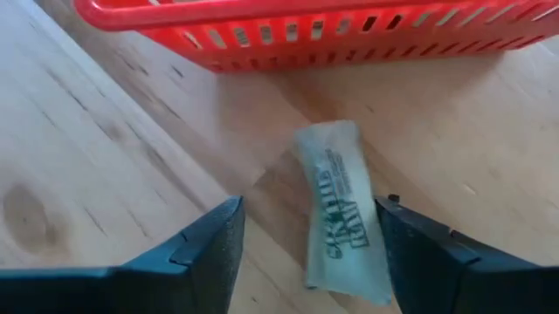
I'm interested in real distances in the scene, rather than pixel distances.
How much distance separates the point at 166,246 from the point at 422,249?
0.064m

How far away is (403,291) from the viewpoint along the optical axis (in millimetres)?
83

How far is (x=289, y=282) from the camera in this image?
10.9cm

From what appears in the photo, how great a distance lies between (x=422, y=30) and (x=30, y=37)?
0.162 metres

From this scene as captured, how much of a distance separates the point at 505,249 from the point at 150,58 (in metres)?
0.162

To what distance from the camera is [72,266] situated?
0.115 metres

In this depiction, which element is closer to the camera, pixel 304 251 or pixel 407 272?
pixel 407 272

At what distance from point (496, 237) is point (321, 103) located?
84 mm

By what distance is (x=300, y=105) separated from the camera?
0.380ft

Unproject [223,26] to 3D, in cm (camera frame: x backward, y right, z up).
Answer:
(-6.8, -1.5, 3.2)

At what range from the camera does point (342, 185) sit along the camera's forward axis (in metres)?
0.099

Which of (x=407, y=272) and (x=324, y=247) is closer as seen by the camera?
(x=407, y=272)

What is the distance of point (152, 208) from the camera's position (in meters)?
0.115

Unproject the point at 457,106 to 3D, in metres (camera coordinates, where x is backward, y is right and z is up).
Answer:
(-0.112, 0.069, 0.020)

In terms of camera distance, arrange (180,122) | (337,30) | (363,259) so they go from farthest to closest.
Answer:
(180,122)
(363,259)
(337,30)

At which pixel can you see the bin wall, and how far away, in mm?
(305, 35), 78 mm

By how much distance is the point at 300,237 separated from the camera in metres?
0.110

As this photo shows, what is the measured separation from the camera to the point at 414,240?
7.6cm
